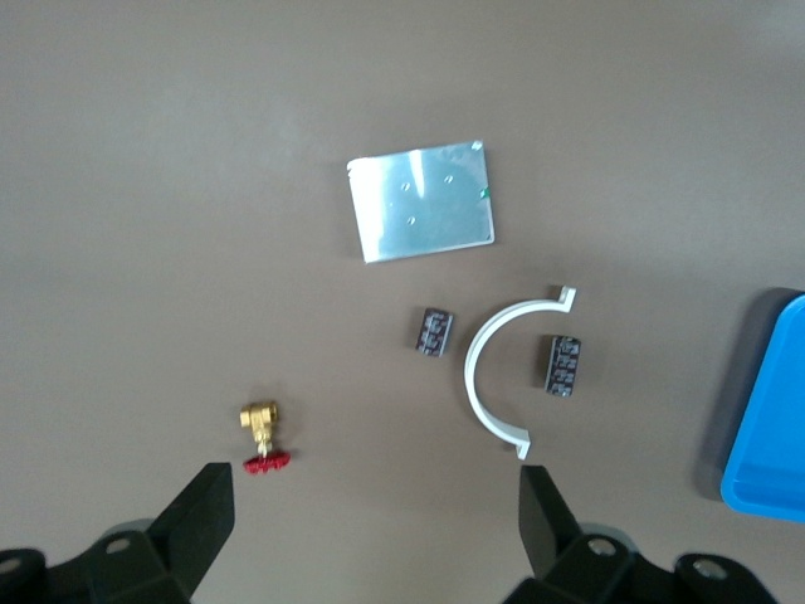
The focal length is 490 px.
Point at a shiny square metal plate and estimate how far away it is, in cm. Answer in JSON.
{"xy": [423, 201], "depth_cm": 47.5}
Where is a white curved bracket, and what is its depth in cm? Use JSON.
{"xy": [505, 430], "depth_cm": 54.6}
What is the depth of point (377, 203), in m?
0.475
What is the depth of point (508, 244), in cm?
52.4
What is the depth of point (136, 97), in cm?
49.0
